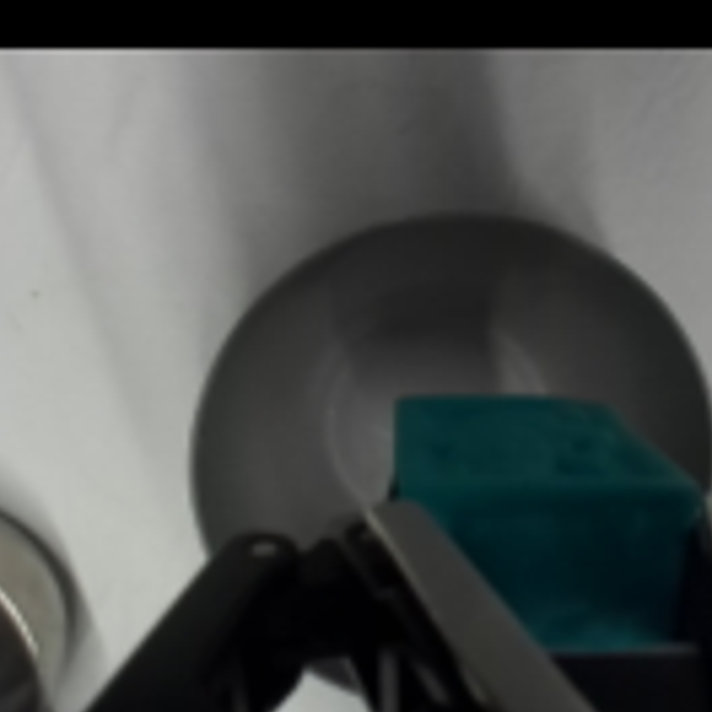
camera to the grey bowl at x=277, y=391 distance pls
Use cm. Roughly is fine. Roughly 25 cm.
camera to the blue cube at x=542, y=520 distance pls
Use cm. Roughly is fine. Roughly 11 cm.
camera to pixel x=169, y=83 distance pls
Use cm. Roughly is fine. Roughly 25 cm.
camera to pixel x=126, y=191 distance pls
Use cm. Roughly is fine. Roughly 26 cm.
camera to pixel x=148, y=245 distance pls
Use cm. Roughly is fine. Roughly 26 cm.
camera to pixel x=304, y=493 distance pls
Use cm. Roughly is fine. Roughly 26 cm.
